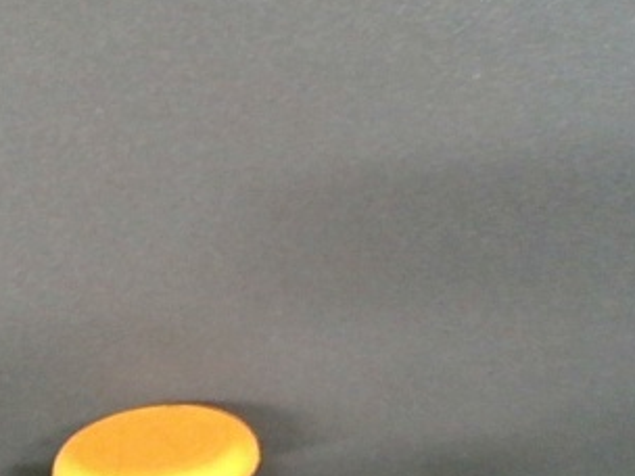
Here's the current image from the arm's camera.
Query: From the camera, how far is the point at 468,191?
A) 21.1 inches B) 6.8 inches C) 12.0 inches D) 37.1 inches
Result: B)
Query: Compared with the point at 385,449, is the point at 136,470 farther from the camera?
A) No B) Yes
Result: A)
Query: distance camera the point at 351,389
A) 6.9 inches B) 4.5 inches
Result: A)
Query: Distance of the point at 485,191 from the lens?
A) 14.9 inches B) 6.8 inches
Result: B)
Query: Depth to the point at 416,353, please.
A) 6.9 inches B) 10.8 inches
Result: A)
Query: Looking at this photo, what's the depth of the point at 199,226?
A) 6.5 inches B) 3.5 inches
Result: A)
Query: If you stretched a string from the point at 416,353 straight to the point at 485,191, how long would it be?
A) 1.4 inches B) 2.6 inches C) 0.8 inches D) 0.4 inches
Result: A)
